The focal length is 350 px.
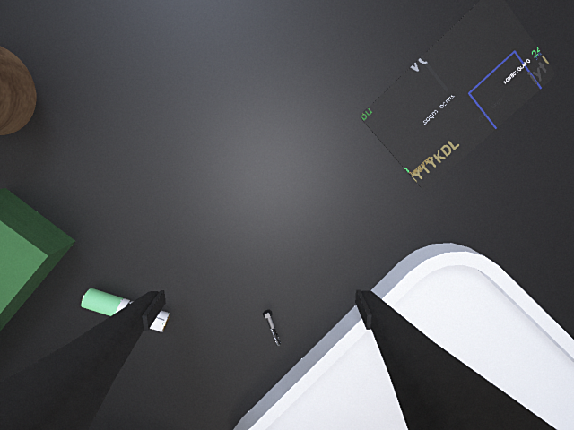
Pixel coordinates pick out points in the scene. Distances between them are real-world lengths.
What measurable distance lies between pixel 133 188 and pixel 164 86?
5.4cm

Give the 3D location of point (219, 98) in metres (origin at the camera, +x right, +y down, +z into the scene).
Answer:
(-0.033, -0.058, 0.170)

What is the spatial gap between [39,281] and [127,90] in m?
0.110

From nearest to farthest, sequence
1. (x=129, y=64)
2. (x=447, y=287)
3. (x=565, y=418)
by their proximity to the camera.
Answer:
(x=129, y=64) → (x=447, y=287) → (x=565, y=418)

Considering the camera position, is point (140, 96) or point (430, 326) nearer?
point (140, 96)

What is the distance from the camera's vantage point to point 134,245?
0.606 ft

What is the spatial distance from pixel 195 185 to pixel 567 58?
0.198 m

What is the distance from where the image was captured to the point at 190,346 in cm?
19.9

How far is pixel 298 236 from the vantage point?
0.616 ft

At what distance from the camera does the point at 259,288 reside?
0.193m

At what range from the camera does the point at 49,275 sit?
0.186 meters

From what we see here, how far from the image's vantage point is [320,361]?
18.9 cm

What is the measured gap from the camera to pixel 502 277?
18.2 centimetres

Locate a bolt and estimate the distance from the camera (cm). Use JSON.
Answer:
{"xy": [272, 326], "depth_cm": 19.5}

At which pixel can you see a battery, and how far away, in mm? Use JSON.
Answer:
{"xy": [115, 304], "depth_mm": 182}

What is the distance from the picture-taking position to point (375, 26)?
166mm

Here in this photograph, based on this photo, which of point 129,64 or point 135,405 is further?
point 135,405

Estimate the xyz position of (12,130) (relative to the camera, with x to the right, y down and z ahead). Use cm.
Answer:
(-13.2, -4.1, 16.5)

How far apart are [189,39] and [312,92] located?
0.063 metres
